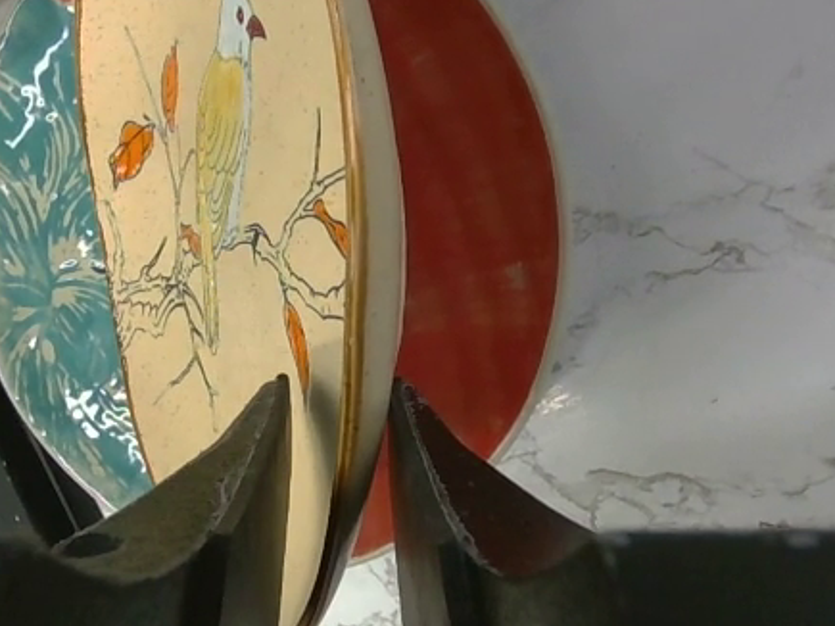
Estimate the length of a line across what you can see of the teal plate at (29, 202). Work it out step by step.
Actual size ≈ 16.2 cm
Edges: (9, 20), (76, 478)
Size in pixels = √((76 - 9)² + (478 - 20)²) = 463 px
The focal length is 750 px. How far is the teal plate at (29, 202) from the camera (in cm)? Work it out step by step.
Distance = focal length × actual size / size in pixels = 750 × 16.2 / 463 = 26.2 cm
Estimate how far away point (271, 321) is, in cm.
15.7
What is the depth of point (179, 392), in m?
0.208
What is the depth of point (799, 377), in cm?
19.7
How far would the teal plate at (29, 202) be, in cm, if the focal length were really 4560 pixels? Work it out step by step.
Distance = focal length × actual size / size in pixels = 4560 × 16.2 / 463 = 159.6 cm
